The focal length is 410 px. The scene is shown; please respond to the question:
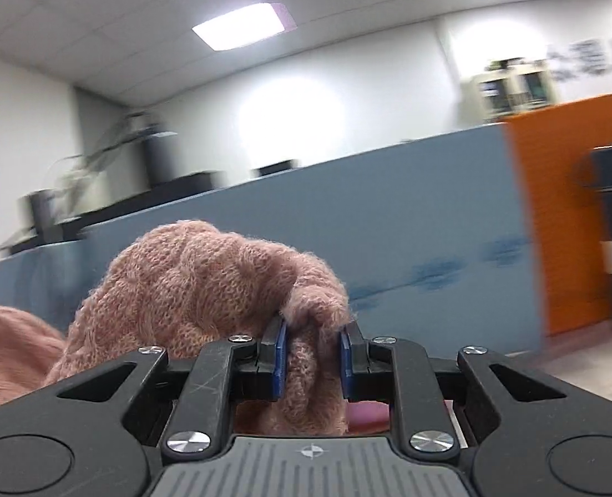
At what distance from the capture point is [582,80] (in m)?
3.273

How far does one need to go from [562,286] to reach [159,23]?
127.42 inches

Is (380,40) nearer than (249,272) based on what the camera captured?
No

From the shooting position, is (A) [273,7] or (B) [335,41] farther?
(B) [335,41]

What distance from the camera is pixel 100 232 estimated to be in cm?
40.6

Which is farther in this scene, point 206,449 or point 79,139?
point 79,139

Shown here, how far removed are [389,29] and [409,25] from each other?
0.702ft

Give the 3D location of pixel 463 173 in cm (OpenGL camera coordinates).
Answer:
(16.6, 7.7, -40.9)

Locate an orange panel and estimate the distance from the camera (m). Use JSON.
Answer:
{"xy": [572, 208], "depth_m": 0.450}

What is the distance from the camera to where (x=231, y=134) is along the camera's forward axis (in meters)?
4.150

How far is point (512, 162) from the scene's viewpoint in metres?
0.412

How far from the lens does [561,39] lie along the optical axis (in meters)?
3.260

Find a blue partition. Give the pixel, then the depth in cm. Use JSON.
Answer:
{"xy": [378, 231], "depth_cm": 40.9}

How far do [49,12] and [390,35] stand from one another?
313.0 cm

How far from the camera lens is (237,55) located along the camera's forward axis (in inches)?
145.49

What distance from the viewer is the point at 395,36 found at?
12.117ft

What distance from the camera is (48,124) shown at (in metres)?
2.885

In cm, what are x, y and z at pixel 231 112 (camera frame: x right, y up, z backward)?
(-79.2, 142.4, -413.5)

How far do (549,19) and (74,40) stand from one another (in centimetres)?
447.4
